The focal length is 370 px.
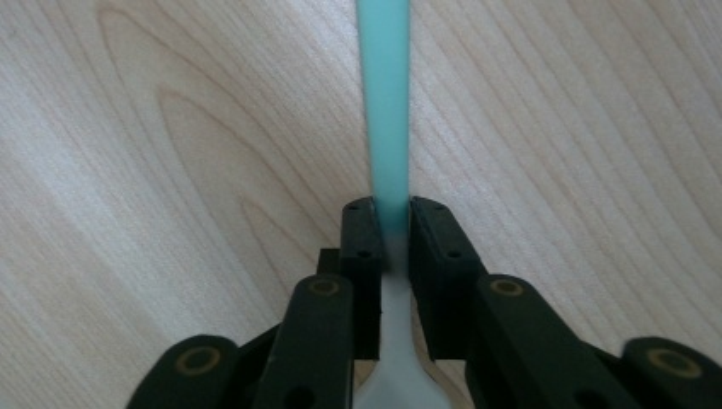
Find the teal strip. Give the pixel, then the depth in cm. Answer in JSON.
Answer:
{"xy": [387, 103], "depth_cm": 10.3}

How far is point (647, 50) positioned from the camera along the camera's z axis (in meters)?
0.11

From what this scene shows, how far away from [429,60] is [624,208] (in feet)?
0.24

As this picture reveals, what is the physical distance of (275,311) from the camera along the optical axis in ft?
0.38

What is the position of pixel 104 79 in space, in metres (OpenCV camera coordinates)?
(-0.073, -0.036, 0.105)

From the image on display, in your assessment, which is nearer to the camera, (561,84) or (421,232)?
(421,232)

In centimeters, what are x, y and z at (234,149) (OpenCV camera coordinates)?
(-3.7, -1.6, 10.8)

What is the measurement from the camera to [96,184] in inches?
4.29

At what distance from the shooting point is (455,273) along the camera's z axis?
0.234ft

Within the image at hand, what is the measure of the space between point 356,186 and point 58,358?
0.355 feet

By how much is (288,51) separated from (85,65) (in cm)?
5.8

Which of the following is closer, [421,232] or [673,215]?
[421,232]

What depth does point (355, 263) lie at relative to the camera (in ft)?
0.24

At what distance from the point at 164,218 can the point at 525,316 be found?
0.328ft

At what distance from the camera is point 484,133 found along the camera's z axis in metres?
0.11

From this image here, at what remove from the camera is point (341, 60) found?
0.10m

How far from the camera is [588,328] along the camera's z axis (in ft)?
0.38
